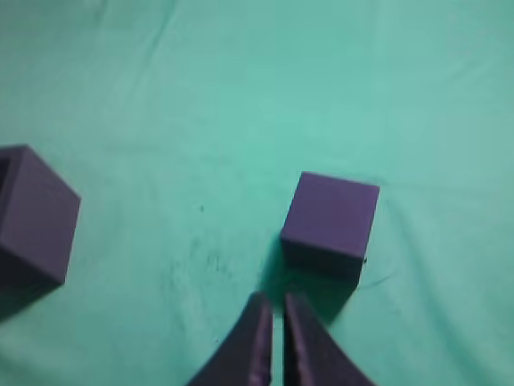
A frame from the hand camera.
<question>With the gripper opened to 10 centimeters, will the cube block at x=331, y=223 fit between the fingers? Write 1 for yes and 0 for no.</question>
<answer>1</answer>
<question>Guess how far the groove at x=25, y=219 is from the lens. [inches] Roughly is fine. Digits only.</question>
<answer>11</answer>
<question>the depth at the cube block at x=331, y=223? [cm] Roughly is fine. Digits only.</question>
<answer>28</answer>
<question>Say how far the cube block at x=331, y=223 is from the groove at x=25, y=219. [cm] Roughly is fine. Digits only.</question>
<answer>20</answer>
